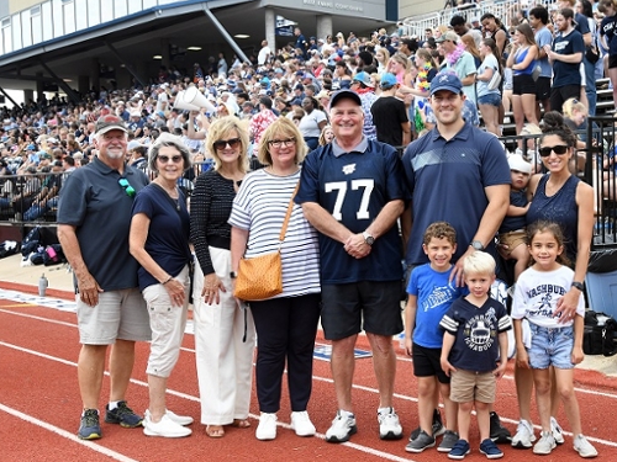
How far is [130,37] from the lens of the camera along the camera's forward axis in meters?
36.7

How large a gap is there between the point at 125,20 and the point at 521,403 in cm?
3009

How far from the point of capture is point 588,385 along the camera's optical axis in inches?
276

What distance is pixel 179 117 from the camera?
70.2 feet

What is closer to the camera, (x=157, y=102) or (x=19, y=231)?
(x=19, y=231)

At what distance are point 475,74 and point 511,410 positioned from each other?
6.54 m

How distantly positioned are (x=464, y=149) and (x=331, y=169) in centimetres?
91

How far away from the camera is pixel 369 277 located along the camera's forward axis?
561 centimetres

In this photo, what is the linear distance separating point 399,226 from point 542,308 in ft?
4.41

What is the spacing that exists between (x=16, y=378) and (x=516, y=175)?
5.14m

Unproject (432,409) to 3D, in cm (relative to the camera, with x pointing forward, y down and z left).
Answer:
(554, 117, -81)

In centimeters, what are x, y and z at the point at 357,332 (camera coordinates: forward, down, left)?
(575, 69, -33)

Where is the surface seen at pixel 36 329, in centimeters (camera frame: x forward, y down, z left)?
(1154, 132, 363)

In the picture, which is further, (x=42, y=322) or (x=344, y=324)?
(x=42, y=322)

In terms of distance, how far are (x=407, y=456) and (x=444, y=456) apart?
0.76 feet

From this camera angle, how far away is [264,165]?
20.0 feet

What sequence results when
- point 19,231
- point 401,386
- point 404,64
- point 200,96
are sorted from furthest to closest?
point 19,231, point 200,96, point 404,64, point 401,386

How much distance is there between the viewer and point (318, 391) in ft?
24.1

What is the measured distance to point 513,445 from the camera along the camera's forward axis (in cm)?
538

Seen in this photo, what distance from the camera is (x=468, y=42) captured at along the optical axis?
12044mm

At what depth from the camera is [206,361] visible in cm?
600

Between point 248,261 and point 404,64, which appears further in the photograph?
point 404,64

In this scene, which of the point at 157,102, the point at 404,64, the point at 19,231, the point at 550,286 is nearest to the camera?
the point at 550,286
